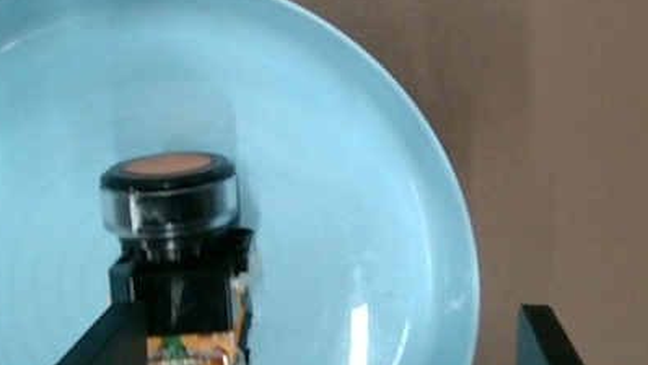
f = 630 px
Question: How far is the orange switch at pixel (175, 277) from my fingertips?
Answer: 44 mm

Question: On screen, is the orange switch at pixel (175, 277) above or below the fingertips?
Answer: above

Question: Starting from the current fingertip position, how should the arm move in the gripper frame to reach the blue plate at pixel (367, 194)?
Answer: right: 9 mm, up: 32 mm and forward: 28 mm

